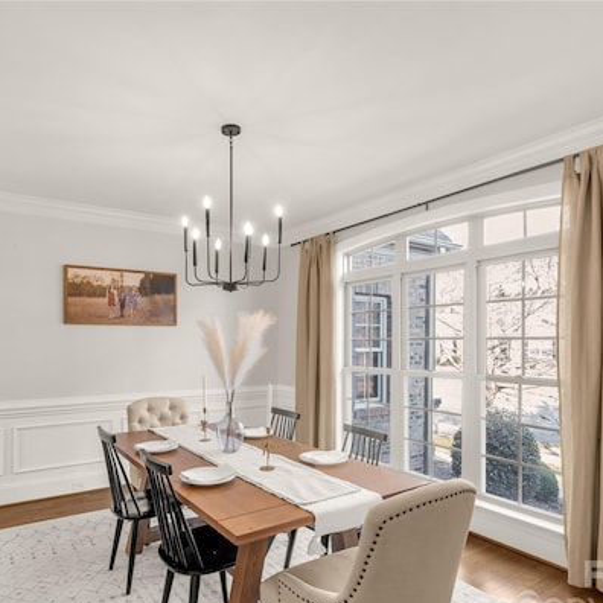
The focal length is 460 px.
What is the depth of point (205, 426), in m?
3.250
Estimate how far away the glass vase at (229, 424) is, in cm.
278.5
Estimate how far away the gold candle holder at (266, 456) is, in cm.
244.9
